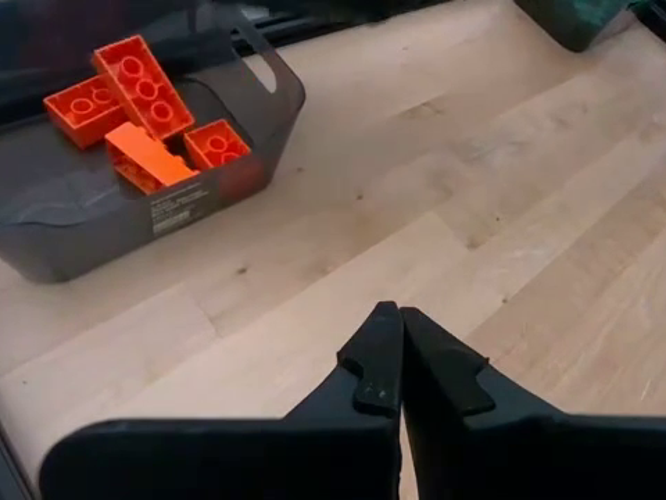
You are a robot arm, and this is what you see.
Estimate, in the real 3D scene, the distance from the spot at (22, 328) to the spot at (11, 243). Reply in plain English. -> That's roughly 0.060 m.
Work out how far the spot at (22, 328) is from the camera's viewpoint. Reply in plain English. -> It's 0.263 m away.
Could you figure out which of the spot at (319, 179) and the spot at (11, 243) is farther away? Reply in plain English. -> The spot at (319, 179), I'd say.
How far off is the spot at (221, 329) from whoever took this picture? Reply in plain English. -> It's roughly 0.287 m from the lens.
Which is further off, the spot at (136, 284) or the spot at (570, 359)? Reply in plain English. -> The more distant is the spot at (570, 359).
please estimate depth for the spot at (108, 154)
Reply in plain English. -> Maybe 0.326 m.
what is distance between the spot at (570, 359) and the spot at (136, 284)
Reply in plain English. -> Roughly 0.316 m.
